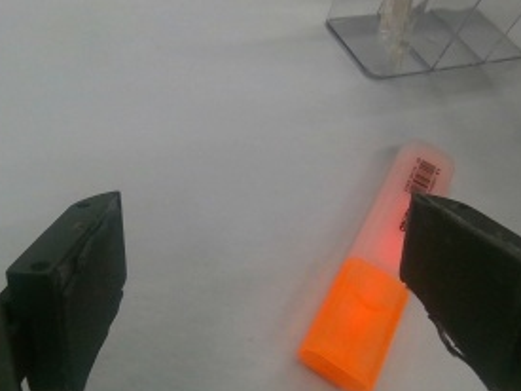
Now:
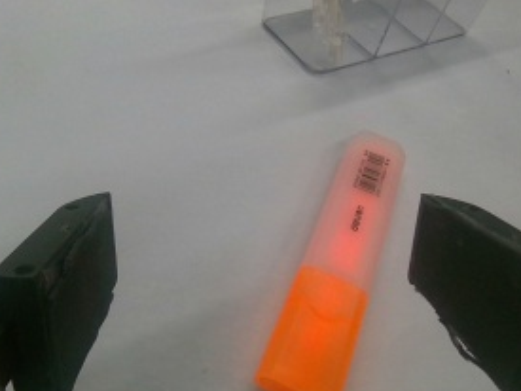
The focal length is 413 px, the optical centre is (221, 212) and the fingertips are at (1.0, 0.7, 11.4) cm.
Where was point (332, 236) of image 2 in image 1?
[380, 232]
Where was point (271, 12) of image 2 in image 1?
[336, 13]
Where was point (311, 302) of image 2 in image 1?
[356, 289]
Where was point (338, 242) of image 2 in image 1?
[385, 238]
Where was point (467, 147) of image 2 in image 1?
[514, 167]
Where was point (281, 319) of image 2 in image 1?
[327, 301]
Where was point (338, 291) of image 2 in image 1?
[381, 282]
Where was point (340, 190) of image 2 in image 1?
[390, 192]
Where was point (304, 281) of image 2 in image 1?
[350, 270]
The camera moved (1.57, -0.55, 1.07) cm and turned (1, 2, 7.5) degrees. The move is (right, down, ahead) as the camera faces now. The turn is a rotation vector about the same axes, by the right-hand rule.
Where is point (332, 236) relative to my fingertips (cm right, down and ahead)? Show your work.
In image 1: (380, 232)
Lens distortion: small
With the camera's turn undone = (380, 232) rotated by (-1, -2, -7.5) degrees = (365, 219)
Disparity in x = 365 - 332 = 33 px
Pixels from centre = 365 - 221 = 144 px
Depth = (focal length * move right - pixels from centre * move ahead) / disparity = (413 * 1.57 - 144 * 1.07) / 33 = (648.41 - 154.08) / 33 = 494.33 / 33 = 15.0 cm
Right of the camera = (x - centre x) * depth / focal length = (332 - 221) * 15.0 / 413 = 4.0 cm
Down from the camera = (y - centre y) * depth / focal length = (236 - 212) * 15.0 / 413 = 0.9 cm
Offset = (right, down, depth) - fingertips = (4.0, 0.9, 15.0) - (1.0, 0.7, 11.4) = (3.0, 0.2, 3.6) cm
Between the fingers? no
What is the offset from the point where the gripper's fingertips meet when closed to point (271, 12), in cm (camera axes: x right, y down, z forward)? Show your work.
In image 1: (336, 13)
Lens distortion: small
With the camera's turn undone = (336, 13) rotated by (-1, -2, -7.5) degrees = (294, 11)
Disparity in x = 294 - 271 = 23 px
Pixels from centre = 294 - 221 = 73 px
Depth = (focal length * move right - pixels from centre * move ahead) / disparity = (413 * 1.57 - 73 * 1.07) / 23 = (648.41 - 78.11) / 23 = 570.3 / 23 = 24.8 cm
Right of the camera = (x - centre x) * depth / focal length = (271 - 221) * 24.8 / 413 = 3.0 cm
Down from the camera = (y - centre y) * depth / focal length = (12 - 212) * 24.8 / 413 = -12.0 cm
Offset = (right, down, depth) - fingertips = (3.0, -12.0, 24.8) - (1.0, 0.7, 11.4) = (2.0, -12.7, 13.4) cm
Between the fingers? no
